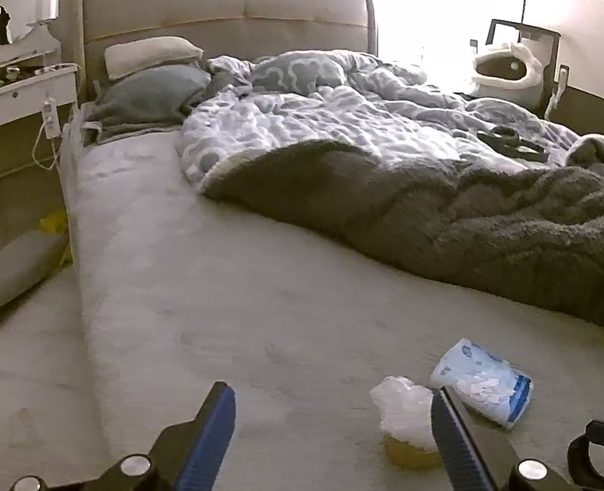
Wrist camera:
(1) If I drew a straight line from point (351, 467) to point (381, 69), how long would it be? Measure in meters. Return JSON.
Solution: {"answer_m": 1.58}
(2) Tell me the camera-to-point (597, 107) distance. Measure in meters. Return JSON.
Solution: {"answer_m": 1.48}
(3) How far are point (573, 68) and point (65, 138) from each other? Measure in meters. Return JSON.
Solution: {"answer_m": 2.35}
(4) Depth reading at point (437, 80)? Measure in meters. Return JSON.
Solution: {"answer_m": 2.11}
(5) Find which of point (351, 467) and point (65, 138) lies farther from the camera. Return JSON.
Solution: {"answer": "point (65, 138)"}
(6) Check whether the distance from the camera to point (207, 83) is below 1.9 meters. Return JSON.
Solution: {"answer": true}
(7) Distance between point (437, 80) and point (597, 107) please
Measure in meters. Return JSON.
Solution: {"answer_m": 0.96}
